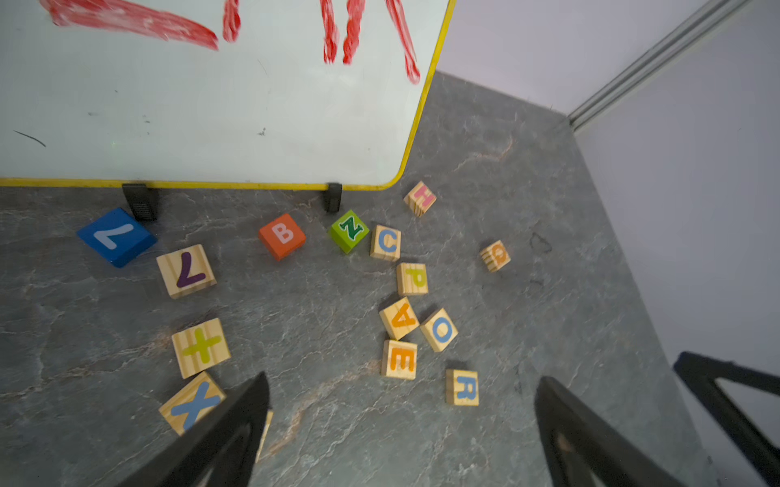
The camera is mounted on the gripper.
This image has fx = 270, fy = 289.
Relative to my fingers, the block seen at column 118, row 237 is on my left.
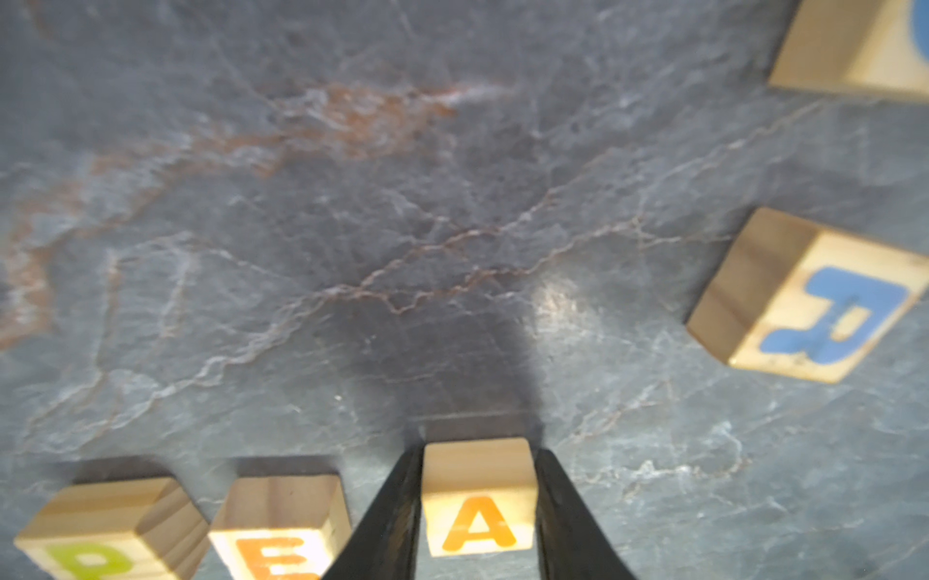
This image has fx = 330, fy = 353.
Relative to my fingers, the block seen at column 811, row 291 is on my right.
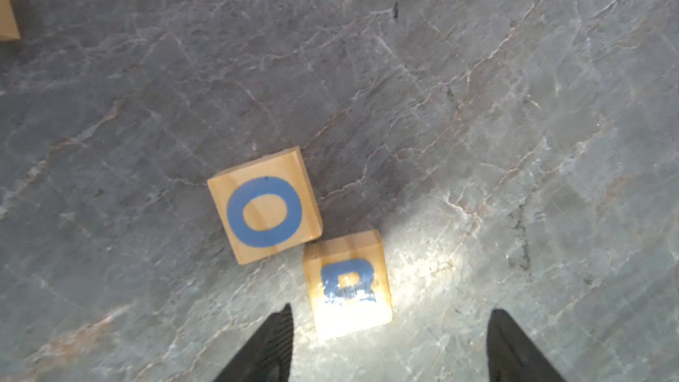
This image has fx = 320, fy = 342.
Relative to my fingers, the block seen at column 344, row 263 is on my left.
